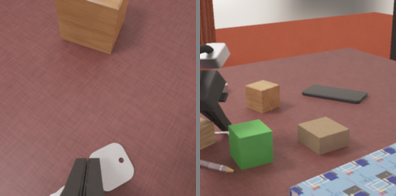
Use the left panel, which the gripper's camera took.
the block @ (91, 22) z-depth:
14.9 cm.
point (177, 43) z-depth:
18.9 cm.
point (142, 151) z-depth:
13.5 cm.
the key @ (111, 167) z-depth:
12.6 cm.
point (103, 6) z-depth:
13.3 cm.
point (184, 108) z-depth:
15.5 cm.
